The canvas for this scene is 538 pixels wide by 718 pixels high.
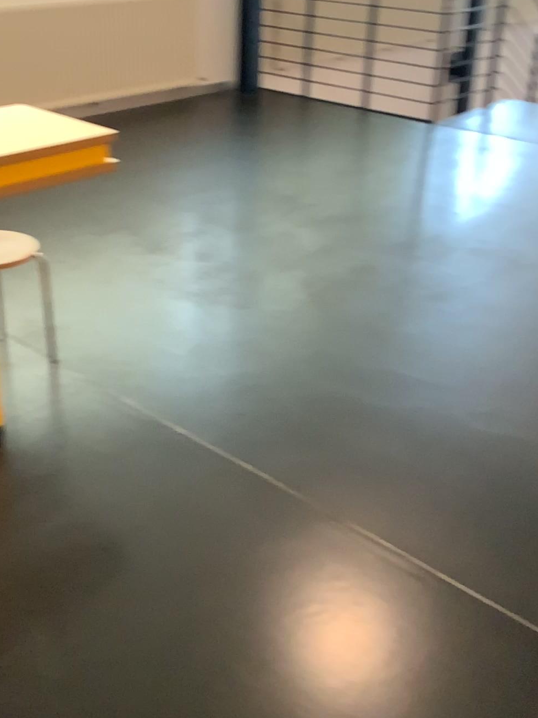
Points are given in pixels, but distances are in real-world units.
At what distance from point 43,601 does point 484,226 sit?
130 inches

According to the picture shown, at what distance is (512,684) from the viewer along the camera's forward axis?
200 cm

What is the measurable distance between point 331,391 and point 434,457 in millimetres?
480

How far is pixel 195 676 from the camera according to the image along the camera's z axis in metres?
1.97

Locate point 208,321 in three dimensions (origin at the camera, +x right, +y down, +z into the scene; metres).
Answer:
(-0.25, -0.15, 3.53)

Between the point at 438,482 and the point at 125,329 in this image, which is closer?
the point at 438,482

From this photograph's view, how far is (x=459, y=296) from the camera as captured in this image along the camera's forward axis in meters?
3.84

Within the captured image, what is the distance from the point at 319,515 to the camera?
2480mm

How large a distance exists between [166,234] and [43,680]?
9.07 feet

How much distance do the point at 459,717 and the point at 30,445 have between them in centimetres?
148

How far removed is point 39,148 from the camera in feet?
8.16

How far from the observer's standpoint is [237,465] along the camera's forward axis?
2.66 m

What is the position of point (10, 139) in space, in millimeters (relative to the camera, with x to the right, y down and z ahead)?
(-766, -647, 2521)

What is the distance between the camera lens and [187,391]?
304 cm

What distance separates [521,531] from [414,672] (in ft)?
2.05

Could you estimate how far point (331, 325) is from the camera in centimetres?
354

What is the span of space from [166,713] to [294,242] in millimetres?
2823

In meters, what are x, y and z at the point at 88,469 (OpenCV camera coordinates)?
(-0.54, 0.33, 2.62)

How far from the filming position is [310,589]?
7.28 feet
